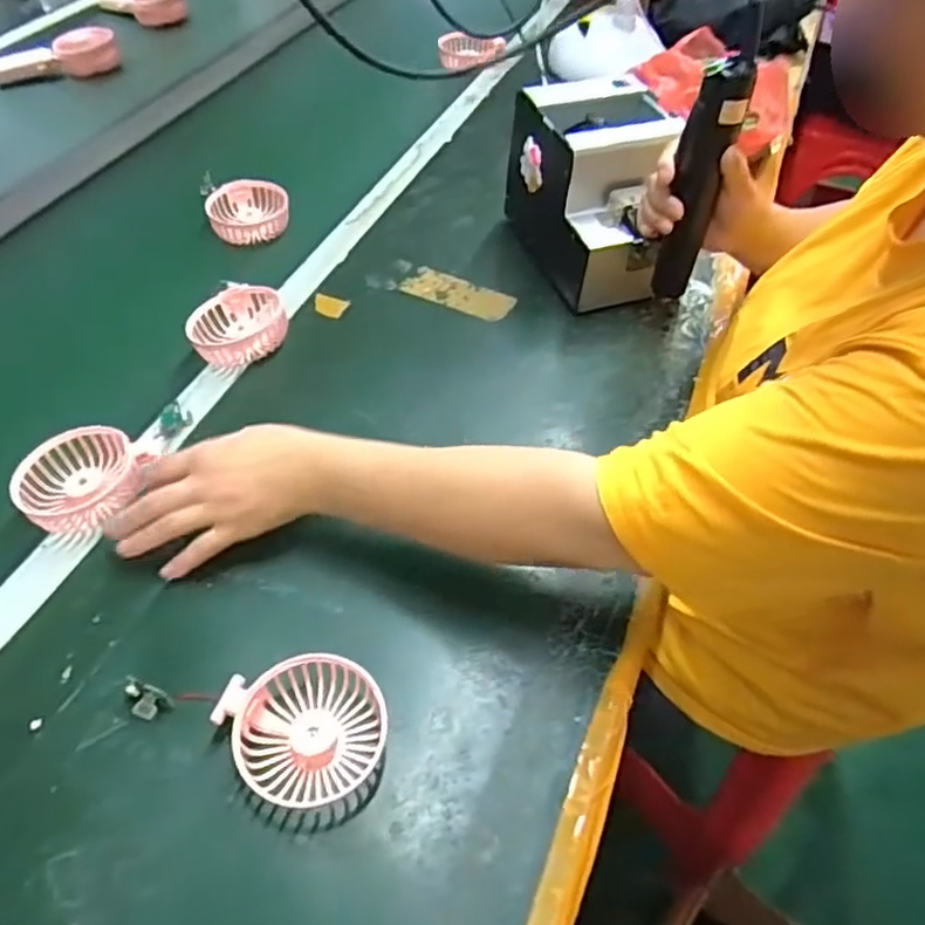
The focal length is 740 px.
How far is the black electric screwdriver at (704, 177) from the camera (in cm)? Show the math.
Edge pixels: (737, 55), (658, 298)
True size across the line of sight ≈ 21.5 cm
Size in pixels = √((737 − 658)² + (298 − 55)²) = 256 px
Depth = focal length × true size ÷ size in pixels = 740 × 21.5 ÷ 256 = 62.1 cm
